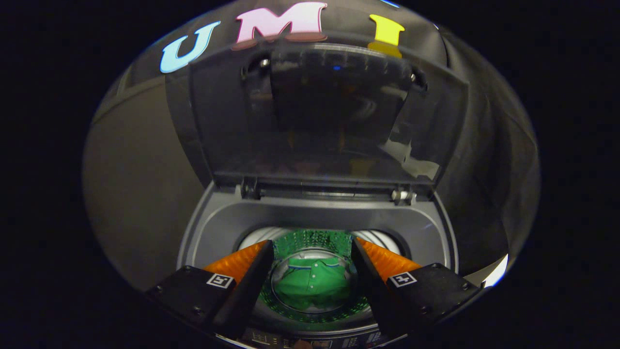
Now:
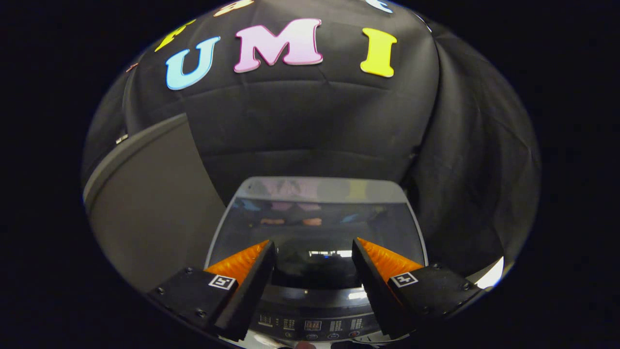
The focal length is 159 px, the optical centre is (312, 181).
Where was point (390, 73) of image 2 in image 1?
[398, 57]
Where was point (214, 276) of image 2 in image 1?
on the gripper
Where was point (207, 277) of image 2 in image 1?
on the gripper
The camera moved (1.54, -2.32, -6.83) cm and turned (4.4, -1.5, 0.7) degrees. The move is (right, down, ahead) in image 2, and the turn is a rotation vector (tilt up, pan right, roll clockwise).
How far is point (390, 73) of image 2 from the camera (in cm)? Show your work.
Same point in image 1: (398, 57)
Lens distortion: too large to triangulate
Depth ≈ 43.5 cm
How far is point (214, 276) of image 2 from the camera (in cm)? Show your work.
Same point in image 1: it moves with the camera, so can't triangulate
Depth ≈ 6.7 cm
